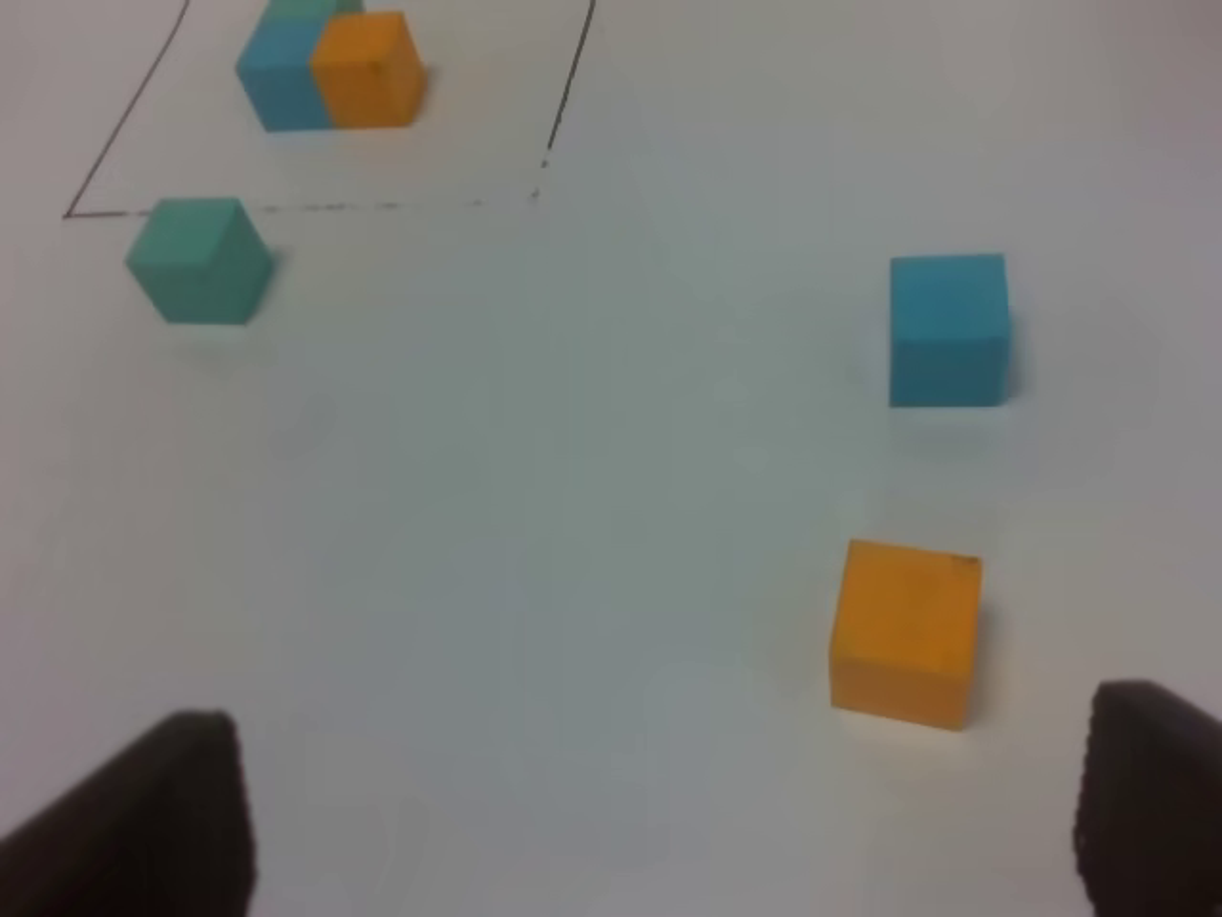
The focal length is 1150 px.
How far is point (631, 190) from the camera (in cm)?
54.8
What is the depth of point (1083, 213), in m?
0.487
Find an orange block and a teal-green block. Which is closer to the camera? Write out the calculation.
Orange block: at (907, 633), depth ≈ 34.4 cm
Teal-green block: at (201, 260), depth ≈ 50.4 cm
Depths: 34.4 < 50.4
Closer to the camera: orange block
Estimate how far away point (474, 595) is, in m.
0.423
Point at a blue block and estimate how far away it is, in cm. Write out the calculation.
Pixel: (949, 331)
Edges: (951, 256), (951, 405)
Apparent size = 405 − 256 = 149 px
True size ≈ 5.5 cm
Depth = focal length × true size / apparent size = 1150 × 5.5 / 149 = 42.4 cm
